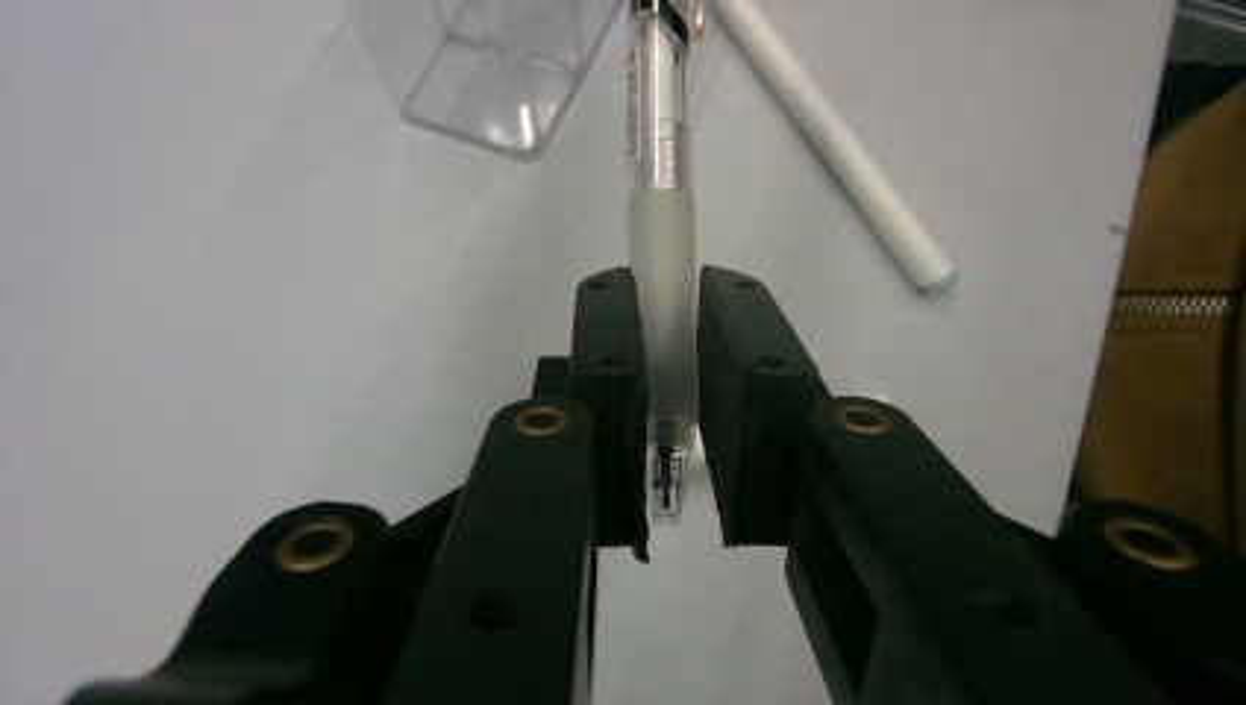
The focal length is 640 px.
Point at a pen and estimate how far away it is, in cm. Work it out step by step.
Location: (650, 69)
Opposite edges: (631, 262), (696, 263)
Apparent size = sqrt((696 - 631)^2 + (263 - 262)^2) = 65 px
True size: about 1.0 cm
Depth = focal length * true size / apparent size = 640 * 1.0 / 65 = 9.8 cm
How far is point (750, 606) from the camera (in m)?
0.18
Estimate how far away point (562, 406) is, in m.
0.08
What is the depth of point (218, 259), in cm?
22.3
